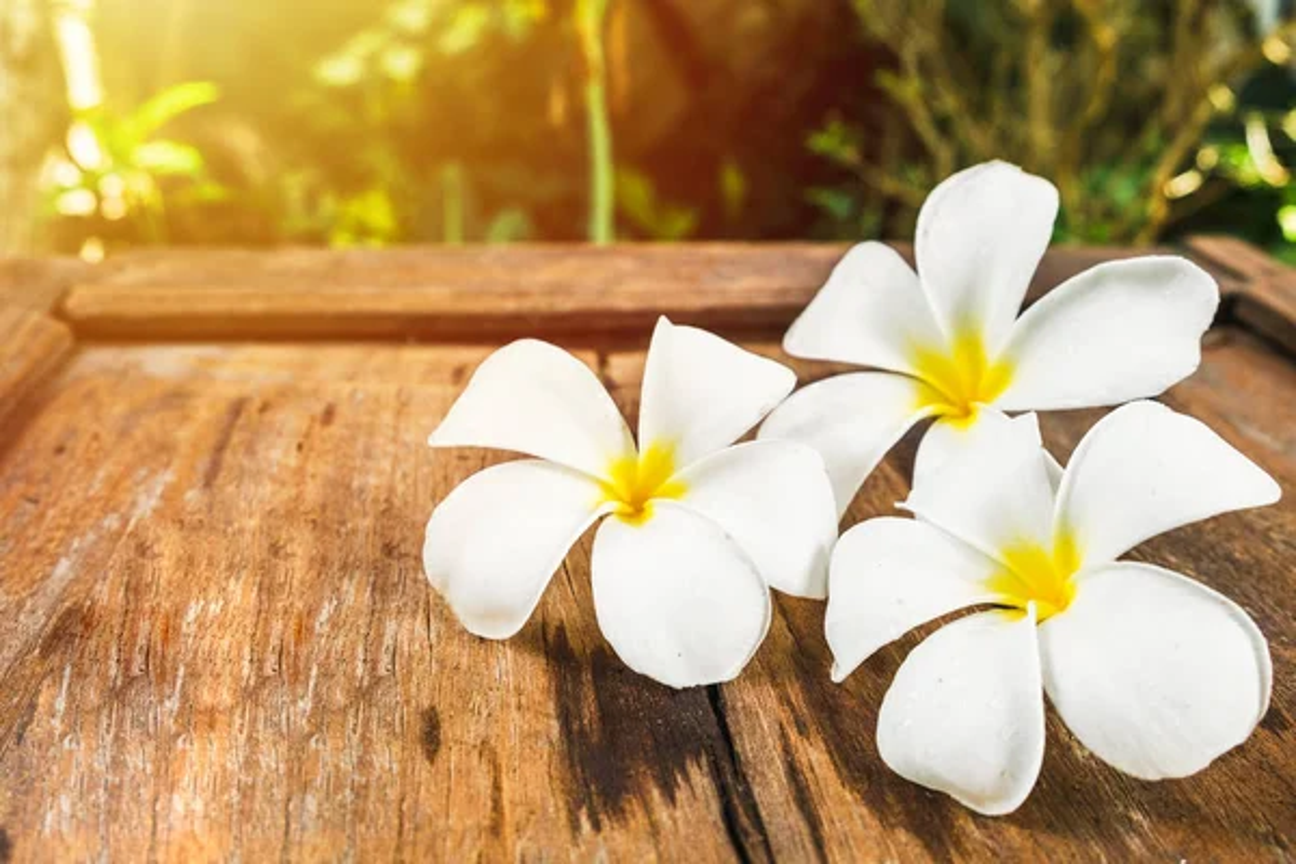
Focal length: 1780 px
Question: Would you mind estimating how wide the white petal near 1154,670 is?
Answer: ~2.8 centimeters

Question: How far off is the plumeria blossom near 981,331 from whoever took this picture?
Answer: ~30.3 centimeters

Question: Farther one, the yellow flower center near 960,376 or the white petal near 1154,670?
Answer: The yellow flower center

